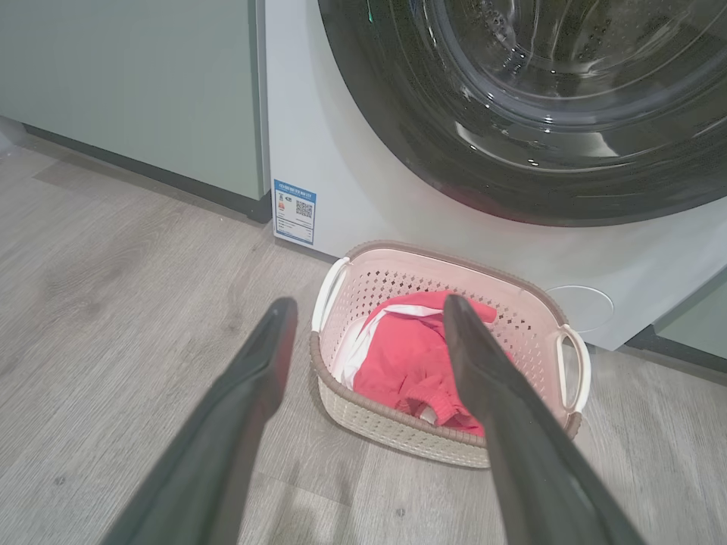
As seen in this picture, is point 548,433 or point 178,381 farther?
point 178,381

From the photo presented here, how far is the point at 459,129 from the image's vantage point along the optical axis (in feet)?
1.318

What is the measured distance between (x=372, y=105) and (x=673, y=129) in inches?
11.82

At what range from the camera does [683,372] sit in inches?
25.08

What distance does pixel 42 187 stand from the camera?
28.52 inches

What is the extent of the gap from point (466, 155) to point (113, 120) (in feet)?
1.866

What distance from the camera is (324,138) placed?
0.496 metres

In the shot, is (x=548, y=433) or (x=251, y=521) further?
(x=251, y=521)

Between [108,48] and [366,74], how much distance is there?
0.393 metres

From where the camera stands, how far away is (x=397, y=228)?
561mm

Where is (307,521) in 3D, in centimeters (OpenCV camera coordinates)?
(-6.5, 28.6, 41.2)

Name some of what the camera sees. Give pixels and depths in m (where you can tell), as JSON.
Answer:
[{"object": "blue sticker", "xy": [295, 212], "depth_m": 0.611}, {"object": "basket", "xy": [389, 423]}, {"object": "washing machine door", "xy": [426, 151], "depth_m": 0.422}]

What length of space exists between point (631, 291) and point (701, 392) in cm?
31.6

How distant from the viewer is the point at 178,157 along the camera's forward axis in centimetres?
62.6

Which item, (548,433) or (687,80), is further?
(687,80)

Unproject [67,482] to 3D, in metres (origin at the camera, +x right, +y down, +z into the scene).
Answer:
(-0.334, 0.237, 0.408)

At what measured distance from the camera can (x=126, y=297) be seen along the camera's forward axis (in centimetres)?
58.4

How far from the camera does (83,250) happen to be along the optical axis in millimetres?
635
